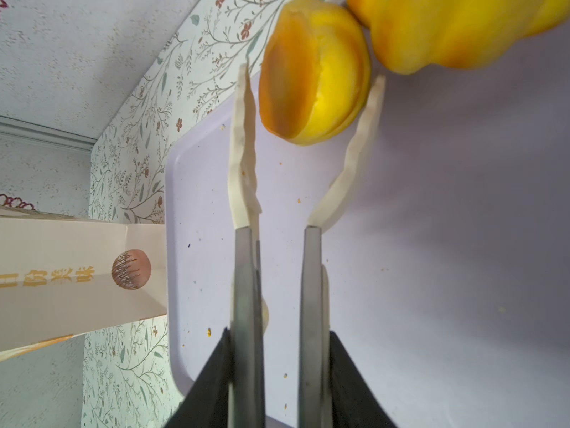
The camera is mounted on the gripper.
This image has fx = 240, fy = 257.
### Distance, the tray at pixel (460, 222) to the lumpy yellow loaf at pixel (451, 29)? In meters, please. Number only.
0.08

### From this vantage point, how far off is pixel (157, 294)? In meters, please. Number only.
0.30

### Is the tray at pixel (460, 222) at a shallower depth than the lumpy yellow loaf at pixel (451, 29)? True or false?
False

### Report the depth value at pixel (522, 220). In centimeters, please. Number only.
10

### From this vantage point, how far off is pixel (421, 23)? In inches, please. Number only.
3

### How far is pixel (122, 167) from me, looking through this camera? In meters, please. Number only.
0.47

